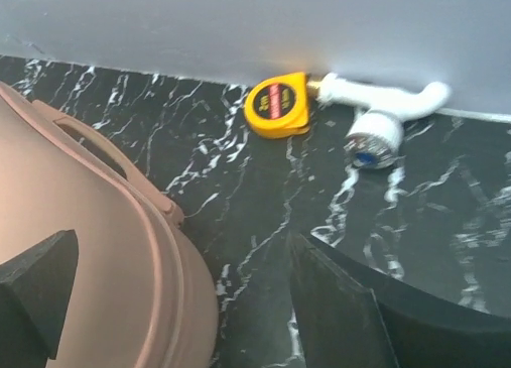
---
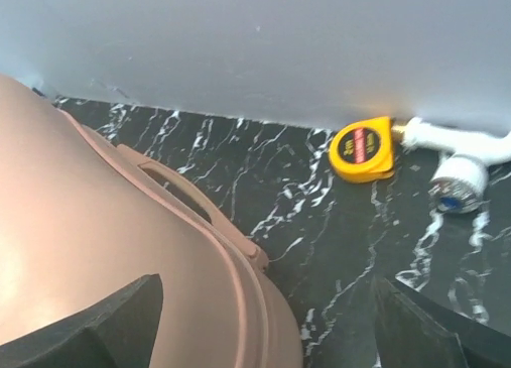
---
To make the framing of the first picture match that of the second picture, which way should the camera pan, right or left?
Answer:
left
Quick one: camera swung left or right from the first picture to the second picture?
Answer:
left
